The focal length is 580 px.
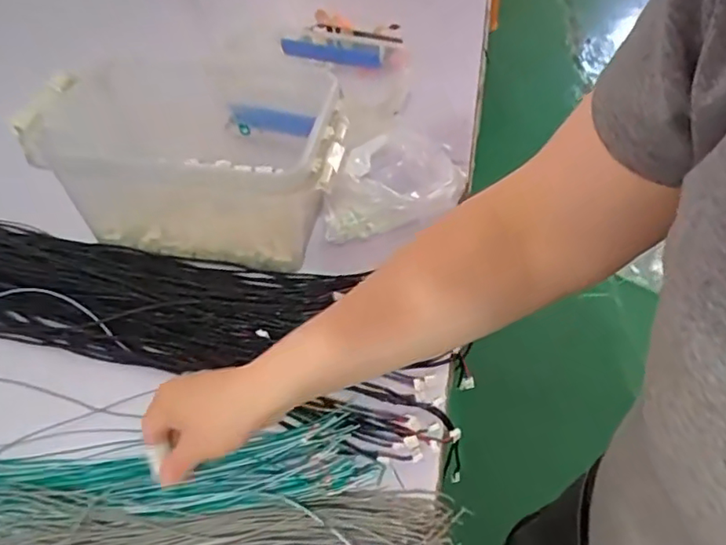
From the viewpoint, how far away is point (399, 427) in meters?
0.482

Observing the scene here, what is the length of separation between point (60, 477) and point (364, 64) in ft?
2.036

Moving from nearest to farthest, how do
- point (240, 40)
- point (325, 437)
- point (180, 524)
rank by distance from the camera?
point (180, 524) < point (325, 437) < point (240, 40)

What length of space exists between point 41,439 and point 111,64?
0.384 metres

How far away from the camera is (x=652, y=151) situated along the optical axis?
248 mm

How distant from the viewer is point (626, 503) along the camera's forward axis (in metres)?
0.326

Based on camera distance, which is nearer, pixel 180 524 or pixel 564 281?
pixel 564 281

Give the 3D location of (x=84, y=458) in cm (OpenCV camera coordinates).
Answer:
(-22.5, 15.0, 46.7)

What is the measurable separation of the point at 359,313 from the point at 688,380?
0.659 feet

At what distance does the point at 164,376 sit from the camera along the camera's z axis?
1.688 ft

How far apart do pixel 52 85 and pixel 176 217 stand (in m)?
0.177

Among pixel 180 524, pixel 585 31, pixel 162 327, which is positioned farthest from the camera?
pixel 585 31

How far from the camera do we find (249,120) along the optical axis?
0.659m

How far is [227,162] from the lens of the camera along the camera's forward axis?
0.691 metres

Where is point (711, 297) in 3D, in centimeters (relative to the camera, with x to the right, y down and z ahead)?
(11.8, 0.8, 19.5)

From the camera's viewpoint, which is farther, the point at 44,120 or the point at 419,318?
the point at 44,120

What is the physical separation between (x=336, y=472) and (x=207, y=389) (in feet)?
0.412

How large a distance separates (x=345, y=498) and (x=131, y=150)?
442 millimetres

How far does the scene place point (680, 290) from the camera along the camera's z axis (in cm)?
21.0

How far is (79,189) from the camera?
53.7cm

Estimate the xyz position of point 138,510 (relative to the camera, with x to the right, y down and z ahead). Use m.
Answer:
(-0.169, 0.180, 0.435)

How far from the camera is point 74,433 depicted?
1.581 ft

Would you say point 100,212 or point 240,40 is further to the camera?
point 240,40
